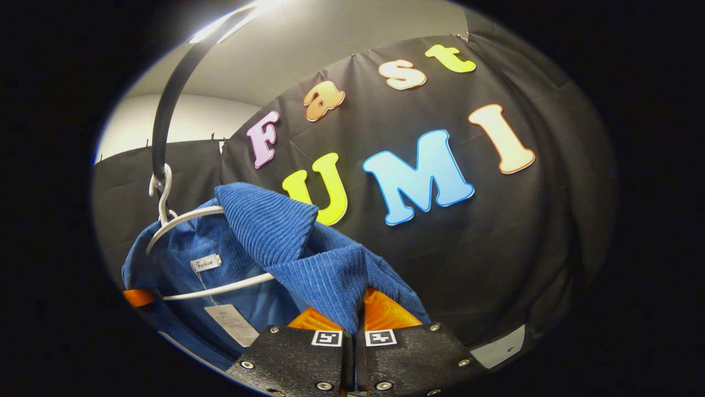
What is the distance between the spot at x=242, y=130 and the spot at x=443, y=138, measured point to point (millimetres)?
about 1165 millimetres
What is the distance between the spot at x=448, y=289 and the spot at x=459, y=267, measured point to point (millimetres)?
about 105 millimetres
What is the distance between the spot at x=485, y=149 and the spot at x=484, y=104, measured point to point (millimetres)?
about 216 millimetres
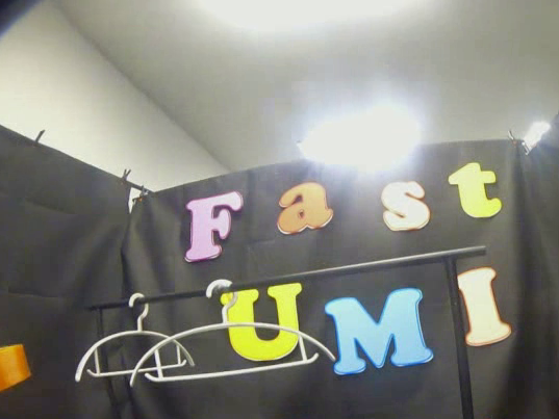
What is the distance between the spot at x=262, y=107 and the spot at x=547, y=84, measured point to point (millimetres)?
about 2472 millimetres
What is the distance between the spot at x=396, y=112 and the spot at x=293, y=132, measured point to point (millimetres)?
about 978 millimetres
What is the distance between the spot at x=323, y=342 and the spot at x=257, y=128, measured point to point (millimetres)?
about 2536 millimetres
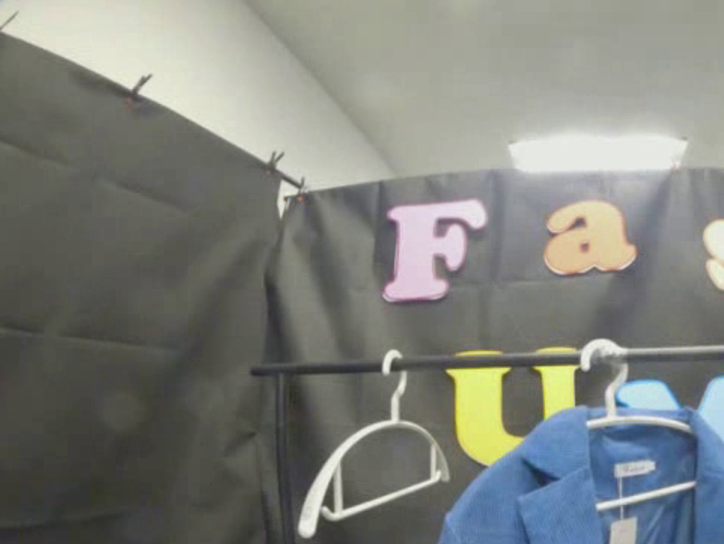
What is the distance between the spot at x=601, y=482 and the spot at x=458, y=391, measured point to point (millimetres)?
about 698 millimetres
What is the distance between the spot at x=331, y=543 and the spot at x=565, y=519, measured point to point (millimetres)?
about 875 millimetres
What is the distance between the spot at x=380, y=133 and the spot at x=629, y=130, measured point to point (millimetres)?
about 1635 millimetres
